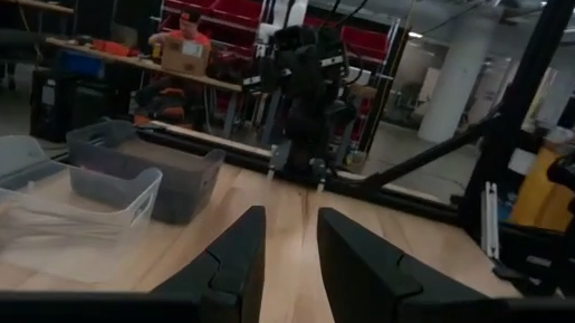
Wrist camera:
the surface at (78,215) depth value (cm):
30.9
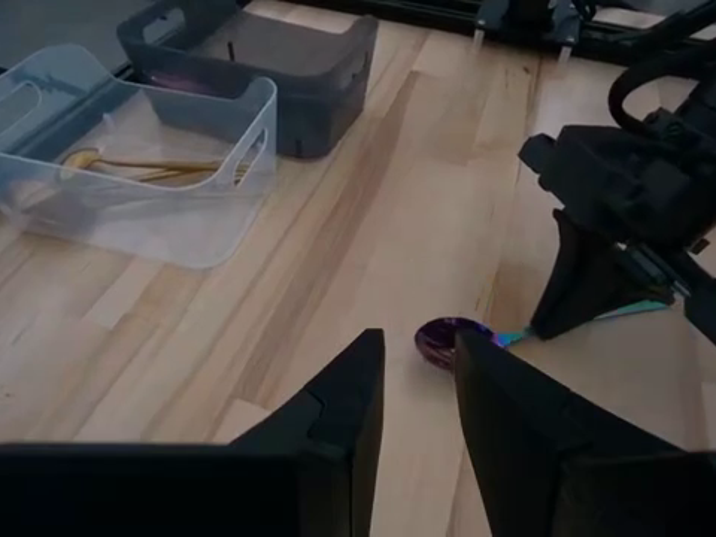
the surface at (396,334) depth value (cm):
31.8
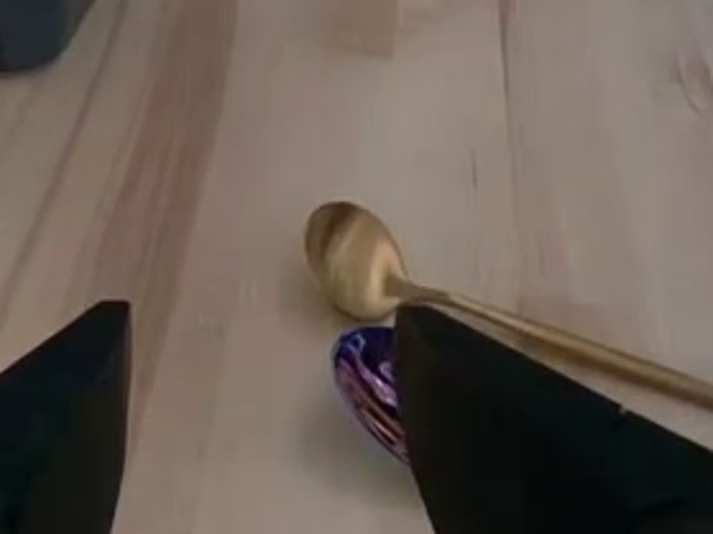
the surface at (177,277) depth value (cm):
26.3
